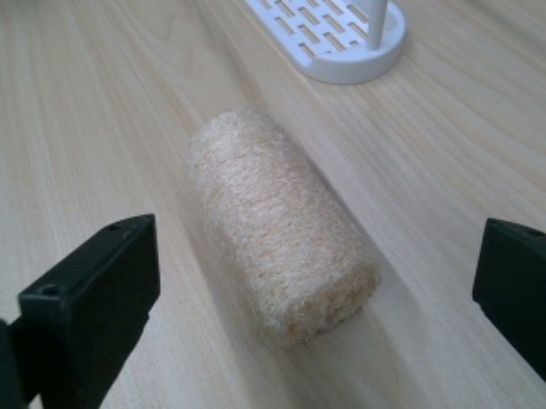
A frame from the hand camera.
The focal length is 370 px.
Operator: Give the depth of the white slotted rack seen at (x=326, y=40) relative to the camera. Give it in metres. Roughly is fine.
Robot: 0.23 m.
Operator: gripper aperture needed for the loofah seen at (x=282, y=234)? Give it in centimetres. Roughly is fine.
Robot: 4 cm.
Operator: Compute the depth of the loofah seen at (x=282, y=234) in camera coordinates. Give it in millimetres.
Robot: 114 mm.
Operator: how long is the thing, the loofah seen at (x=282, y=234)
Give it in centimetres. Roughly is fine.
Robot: 9 cm.
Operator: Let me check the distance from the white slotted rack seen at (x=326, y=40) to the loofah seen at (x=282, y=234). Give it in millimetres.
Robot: 159 mm.
